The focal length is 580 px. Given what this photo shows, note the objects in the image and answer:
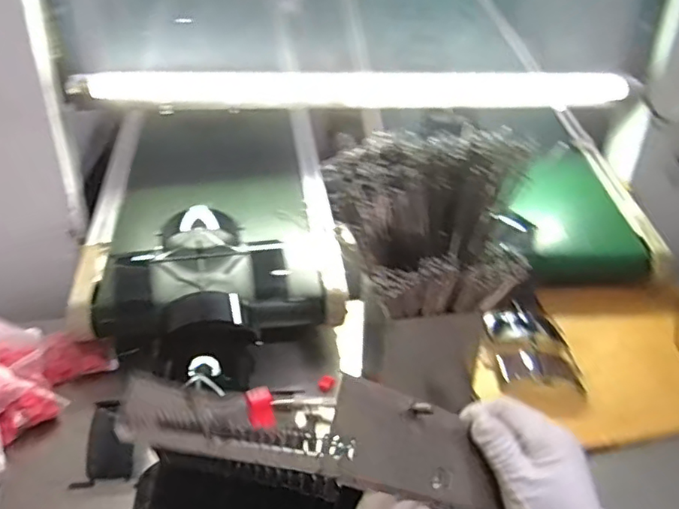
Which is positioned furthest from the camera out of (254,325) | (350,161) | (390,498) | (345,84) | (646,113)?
(646,113)

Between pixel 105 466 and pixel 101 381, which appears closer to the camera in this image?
pixel 105 466

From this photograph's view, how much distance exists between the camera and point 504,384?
3.366 feet

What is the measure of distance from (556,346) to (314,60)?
1325 mm

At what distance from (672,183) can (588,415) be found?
0.773 meters

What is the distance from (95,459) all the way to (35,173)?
74.2 centimetres

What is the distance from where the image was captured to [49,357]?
961mm

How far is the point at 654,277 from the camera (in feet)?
4.000

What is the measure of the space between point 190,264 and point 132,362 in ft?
0.665

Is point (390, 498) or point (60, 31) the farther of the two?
point (60, 31)

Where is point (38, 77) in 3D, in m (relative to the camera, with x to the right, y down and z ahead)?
(-0.589, -0.345, 1.138)

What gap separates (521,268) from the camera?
0.801 m

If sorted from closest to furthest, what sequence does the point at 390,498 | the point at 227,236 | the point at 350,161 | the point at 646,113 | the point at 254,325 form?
the point at 390,498
the point at 350,161
the point at 254,325
the point at 227,236
the point at 646,113

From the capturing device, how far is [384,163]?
0.750 metres

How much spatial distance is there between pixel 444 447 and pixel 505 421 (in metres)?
0.049

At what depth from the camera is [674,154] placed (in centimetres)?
143.7

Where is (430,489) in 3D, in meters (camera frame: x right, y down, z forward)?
(0.057, 0.149, 0.365)

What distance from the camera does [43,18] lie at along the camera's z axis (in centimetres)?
110.7

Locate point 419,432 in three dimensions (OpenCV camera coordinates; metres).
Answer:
(0.050, 0.112, 0.363)

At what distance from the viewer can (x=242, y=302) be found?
40.58 inches

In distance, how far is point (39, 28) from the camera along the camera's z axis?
1.109 meters

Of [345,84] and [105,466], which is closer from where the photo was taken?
[105,466]

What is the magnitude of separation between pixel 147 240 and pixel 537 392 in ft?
2.530
